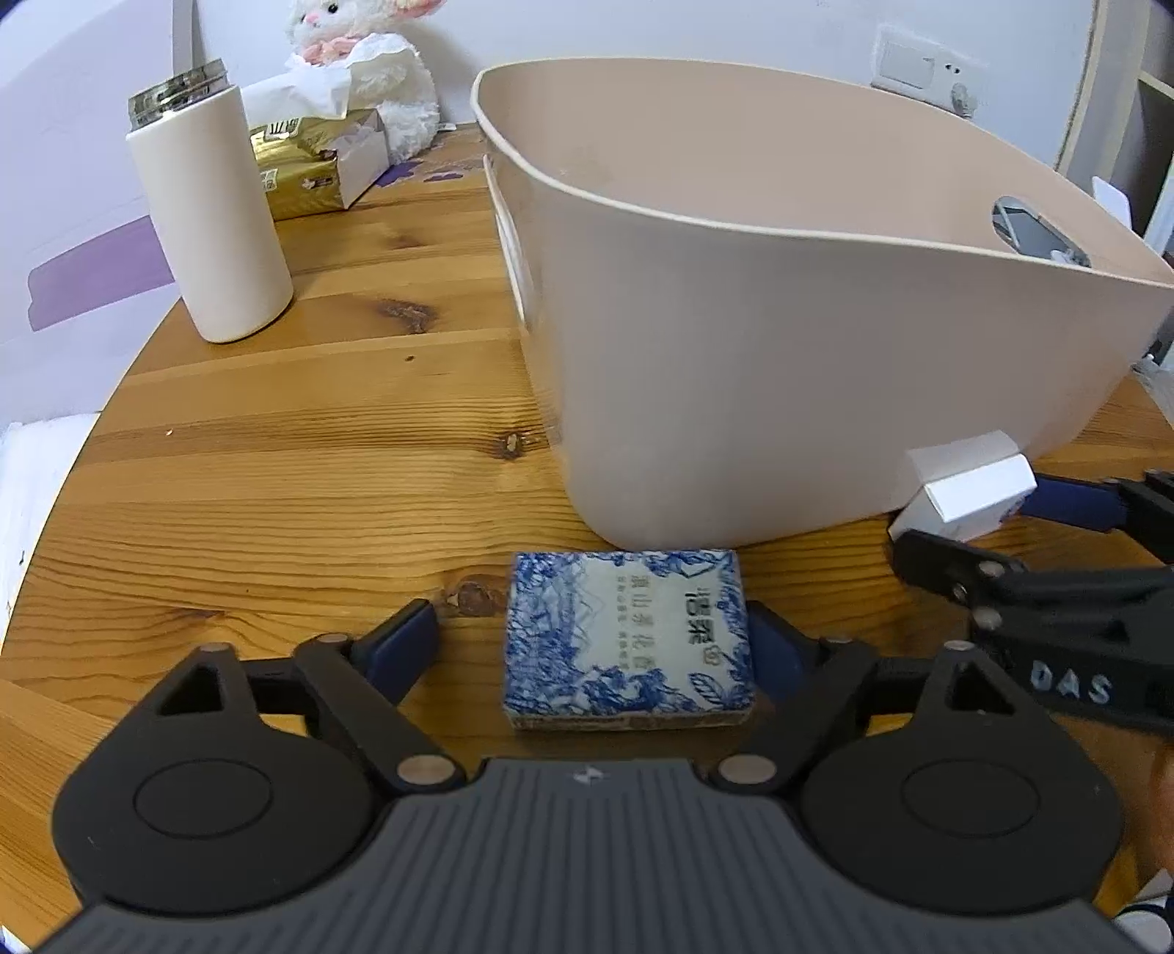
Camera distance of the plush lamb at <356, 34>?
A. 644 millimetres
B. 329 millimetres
B. 329 millimetres
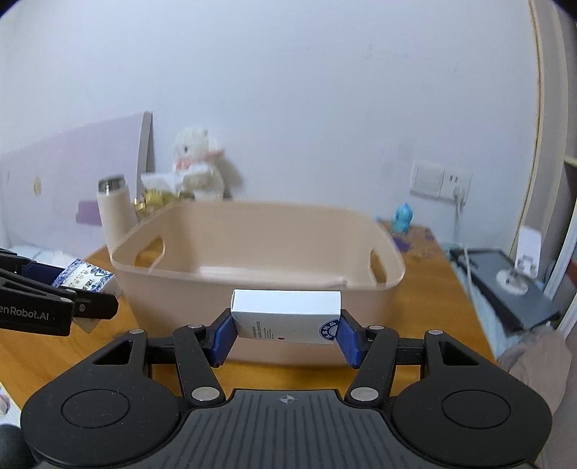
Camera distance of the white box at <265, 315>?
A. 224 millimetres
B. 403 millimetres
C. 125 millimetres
C. 125 millimetres
